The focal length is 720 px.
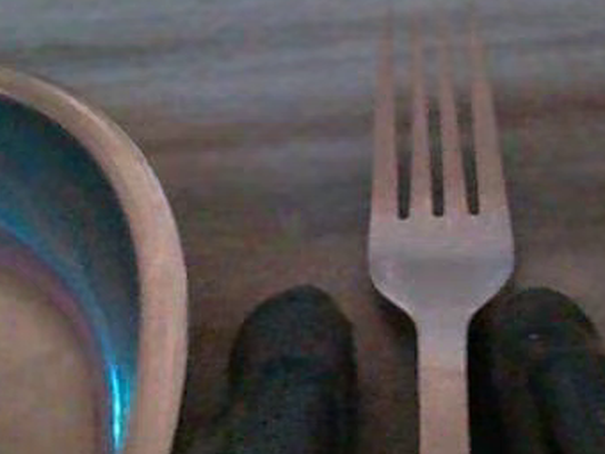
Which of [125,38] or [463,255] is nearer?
[463,255]

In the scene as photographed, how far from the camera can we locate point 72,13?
0.188 meters

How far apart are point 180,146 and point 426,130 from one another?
0.048m

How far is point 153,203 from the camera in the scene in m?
0.091

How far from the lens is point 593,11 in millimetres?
147

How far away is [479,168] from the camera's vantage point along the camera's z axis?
12.0 centimetres

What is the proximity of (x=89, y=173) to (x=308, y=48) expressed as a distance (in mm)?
70

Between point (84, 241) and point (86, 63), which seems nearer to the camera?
point (84, 241)

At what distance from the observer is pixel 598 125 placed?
0.412 ft

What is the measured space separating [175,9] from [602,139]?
0.348 ft

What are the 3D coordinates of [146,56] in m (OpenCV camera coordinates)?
(-0.035, -0.038, 0.168)

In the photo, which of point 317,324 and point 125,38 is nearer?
point 317,324

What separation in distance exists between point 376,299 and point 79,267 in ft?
0.149

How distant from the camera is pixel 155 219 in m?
0.088

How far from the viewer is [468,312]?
0.105 metres

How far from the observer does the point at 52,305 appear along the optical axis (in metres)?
0.116

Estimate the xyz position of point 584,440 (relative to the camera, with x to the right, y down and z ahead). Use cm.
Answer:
(2.7, 2.1, 6.6)
